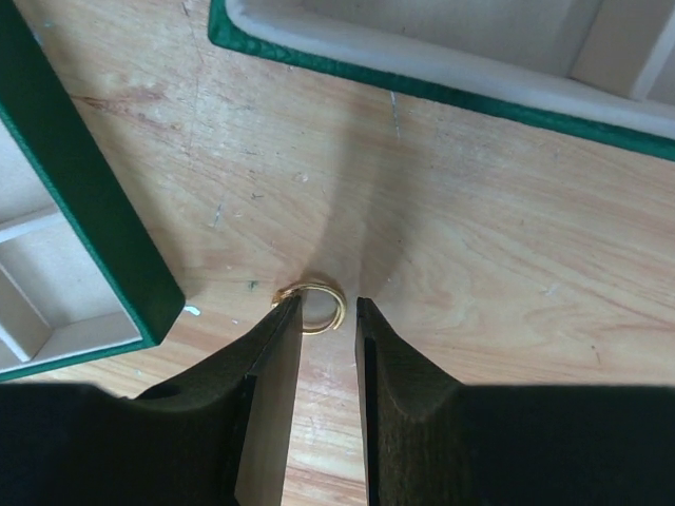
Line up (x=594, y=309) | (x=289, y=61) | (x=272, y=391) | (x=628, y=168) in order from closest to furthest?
(x=289, y=61) → (x=272, y=391) → (x=628, y=168) → (x=594, y=309)

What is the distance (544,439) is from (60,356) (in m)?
0.153

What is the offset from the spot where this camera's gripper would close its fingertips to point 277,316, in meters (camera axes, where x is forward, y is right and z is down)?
(-0.026, -0.013, -0.001)

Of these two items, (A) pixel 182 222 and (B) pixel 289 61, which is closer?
(B) pixel 289 61

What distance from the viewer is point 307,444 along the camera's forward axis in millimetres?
191

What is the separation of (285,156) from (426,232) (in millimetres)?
48

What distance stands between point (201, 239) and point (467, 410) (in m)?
0.126

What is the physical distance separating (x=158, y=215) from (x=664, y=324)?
17.1 cm

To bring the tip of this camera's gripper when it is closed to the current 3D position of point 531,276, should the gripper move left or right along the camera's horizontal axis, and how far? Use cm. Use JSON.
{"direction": "right", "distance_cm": 6.6}

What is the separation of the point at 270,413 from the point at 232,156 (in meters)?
0.074

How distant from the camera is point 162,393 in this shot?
0.073 meters

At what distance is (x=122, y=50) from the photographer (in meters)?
0.119

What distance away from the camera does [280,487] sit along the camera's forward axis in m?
0.107

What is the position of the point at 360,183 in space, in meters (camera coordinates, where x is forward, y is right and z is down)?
(0.133, 0.007, -0.020)

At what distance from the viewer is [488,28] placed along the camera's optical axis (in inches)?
4.19

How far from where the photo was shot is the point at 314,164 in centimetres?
13.1

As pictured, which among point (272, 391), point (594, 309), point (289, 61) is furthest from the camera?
point (594, 309)

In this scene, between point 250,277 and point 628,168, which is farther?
point 250,277

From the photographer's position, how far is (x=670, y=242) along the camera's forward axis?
0.446 feet

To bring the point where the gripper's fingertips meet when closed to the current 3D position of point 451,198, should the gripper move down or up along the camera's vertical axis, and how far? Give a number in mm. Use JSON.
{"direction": "up", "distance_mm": 35}

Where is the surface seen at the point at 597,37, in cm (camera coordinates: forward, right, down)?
(10.0, 5.9, -4.9)

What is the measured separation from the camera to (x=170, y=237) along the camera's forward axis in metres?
0.146

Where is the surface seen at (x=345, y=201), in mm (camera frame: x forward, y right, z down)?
(136, 2, -15)

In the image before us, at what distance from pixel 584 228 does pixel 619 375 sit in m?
0.065

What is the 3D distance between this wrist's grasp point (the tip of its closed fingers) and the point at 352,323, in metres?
0.014

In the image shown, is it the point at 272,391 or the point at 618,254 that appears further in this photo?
the point at 618,254

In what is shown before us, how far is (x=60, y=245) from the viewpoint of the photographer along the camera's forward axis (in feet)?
0.477
